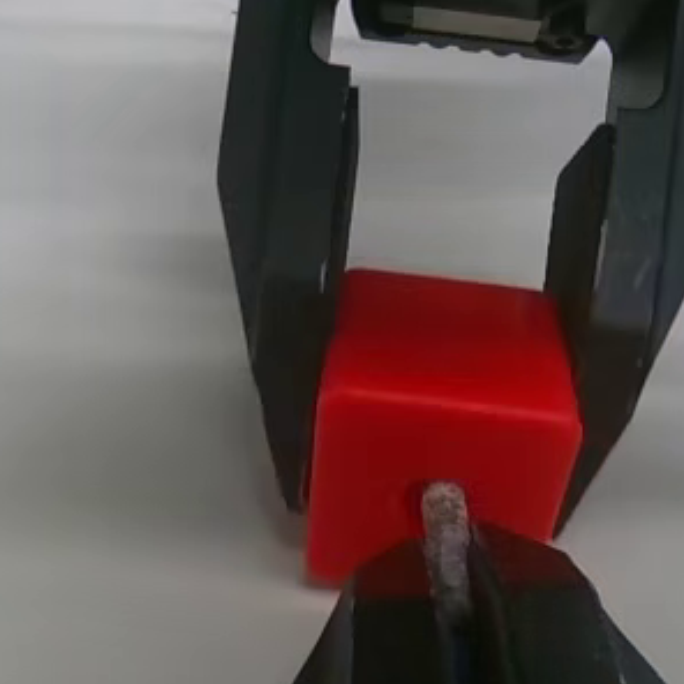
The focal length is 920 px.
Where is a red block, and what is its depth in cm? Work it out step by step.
Location: (442, 412)
Opposite edges: (316, 424), (578, 450)
Span in pixels = sqrt((578 - 316)**2 + (450 - 424)**2) = 263 px
True span ~ 3.1 cm
Distance from the camera = focal length * true span / span in pixels = 920 * 3.1 / 263 = 10.8 cm
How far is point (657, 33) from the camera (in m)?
0.111
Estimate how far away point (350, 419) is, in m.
0.107
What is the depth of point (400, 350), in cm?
11.2
